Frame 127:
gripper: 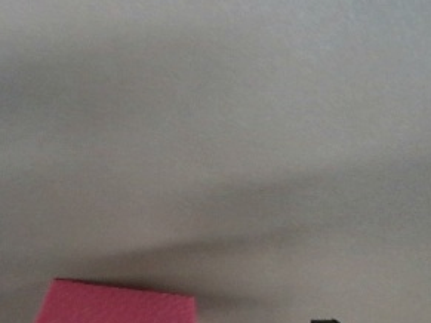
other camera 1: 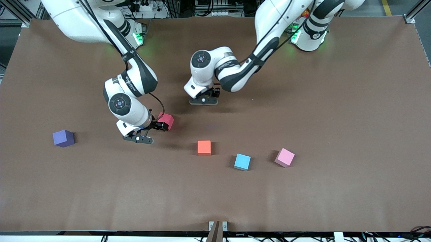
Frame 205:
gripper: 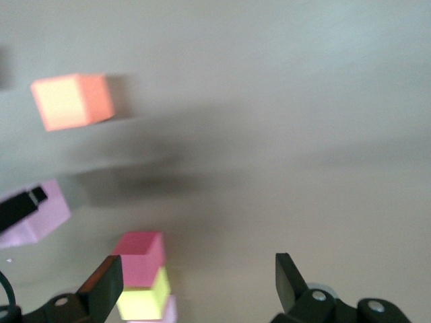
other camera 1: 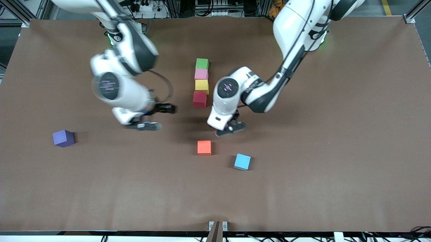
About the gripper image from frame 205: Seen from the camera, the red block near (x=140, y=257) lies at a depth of 375 millimetres.
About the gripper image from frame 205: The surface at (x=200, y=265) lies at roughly 448 millimetres from the camera.
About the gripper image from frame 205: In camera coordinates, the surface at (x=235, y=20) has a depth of 324 millimetres.
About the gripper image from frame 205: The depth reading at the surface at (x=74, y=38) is 347 millimetres.
